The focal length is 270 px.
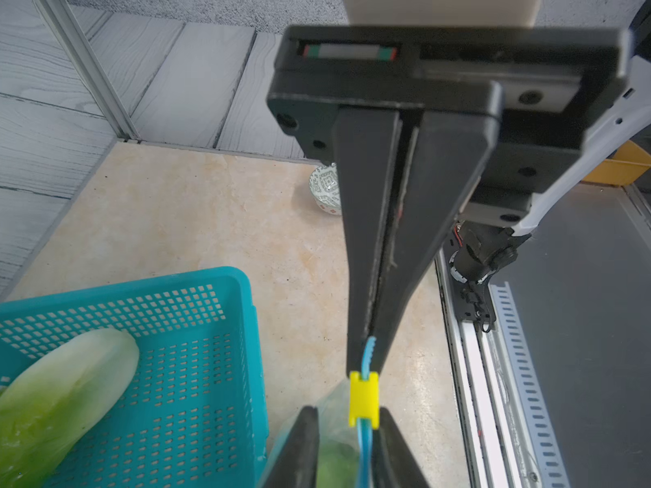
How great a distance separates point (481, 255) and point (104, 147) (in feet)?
2.436

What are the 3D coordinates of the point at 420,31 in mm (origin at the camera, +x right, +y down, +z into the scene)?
(26, -53, 75)

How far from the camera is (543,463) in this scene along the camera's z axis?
0.344m

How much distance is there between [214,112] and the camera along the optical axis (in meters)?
0.623

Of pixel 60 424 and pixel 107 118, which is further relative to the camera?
pixel 107 118

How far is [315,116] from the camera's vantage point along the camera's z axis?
3.46 inches

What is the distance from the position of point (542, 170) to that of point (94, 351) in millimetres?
426

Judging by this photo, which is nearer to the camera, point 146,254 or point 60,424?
point 60,424

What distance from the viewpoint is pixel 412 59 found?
0.074 meters

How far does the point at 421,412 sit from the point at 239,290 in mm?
301

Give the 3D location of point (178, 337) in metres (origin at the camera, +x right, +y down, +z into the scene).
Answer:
(-0.209, 0.127, 0.395)

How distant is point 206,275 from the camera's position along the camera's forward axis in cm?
34.9

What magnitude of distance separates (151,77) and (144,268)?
367 millimetres

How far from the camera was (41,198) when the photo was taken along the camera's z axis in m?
0.483

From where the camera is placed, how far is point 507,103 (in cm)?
7.7

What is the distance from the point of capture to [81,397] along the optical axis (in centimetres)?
29.0

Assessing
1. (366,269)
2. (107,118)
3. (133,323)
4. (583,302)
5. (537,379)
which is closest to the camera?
(366,269)

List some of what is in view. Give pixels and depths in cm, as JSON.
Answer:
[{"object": "basket", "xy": [191, 338], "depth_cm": 39.6}]
